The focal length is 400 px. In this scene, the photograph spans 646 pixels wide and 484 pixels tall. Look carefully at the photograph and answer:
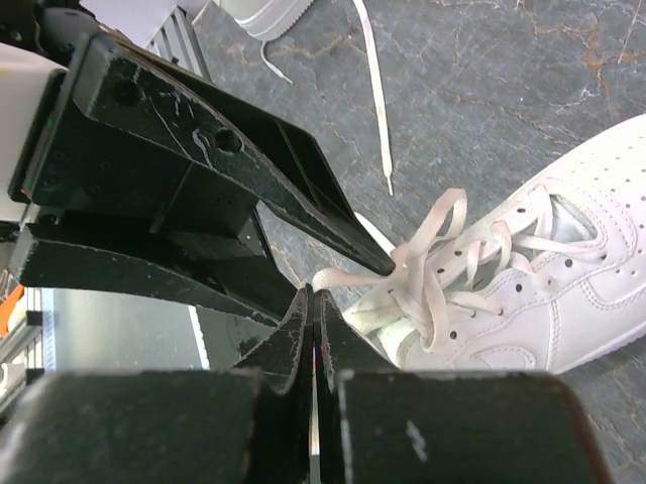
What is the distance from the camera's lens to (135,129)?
11.9 centimetres

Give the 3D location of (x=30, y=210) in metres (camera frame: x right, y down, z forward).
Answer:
(-0.101, -0.011, 0.136)

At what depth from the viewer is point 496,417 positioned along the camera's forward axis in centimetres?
3.2

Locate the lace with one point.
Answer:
(353,279)

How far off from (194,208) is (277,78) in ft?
1.080

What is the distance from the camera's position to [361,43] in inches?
15.19

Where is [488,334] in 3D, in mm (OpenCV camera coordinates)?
(80, 44, 189)

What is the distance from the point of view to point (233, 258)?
181mm

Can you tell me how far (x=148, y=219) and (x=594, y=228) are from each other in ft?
0.654

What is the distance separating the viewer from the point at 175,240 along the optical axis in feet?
0.551

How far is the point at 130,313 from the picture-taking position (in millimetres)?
530

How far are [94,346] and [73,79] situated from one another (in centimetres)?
56.4

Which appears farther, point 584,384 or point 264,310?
point 584,384

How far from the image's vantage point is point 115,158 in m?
0.137

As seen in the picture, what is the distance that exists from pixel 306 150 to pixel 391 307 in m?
0.084

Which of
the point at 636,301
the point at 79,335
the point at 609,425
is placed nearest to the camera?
the point at 636,301

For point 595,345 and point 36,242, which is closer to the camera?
point 36,242

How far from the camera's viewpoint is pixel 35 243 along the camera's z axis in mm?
126
